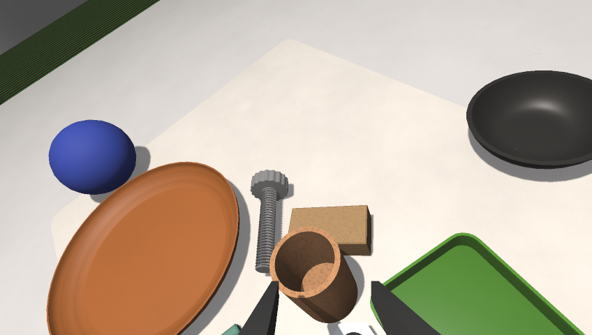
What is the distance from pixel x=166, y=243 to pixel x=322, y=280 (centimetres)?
14 cm.
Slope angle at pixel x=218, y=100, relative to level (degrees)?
0°.
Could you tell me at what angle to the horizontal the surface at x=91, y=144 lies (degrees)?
49°.
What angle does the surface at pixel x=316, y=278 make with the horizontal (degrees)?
0°.
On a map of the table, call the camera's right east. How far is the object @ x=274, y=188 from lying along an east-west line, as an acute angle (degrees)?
90°.
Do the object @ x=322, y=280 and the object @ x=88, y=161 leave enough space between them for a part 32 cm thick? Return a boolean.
False
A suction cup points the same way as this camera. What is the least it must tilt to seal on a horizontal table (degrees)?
43°.
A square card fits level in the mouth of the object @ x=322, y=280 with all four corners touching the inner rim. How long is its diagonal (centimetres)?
3 cm.
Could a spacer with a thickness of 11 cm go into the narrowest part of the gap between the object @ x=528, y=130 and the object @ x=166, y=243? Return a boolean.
True
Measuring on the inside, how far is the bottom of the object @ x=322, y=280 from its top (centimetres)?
4 cm.
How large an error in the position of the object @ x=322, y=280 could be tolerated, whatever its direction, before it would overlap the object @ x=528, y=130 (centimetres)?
11 cm.
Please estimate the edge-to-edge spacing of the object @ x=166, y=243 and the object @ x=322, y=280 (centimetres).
5 cm.
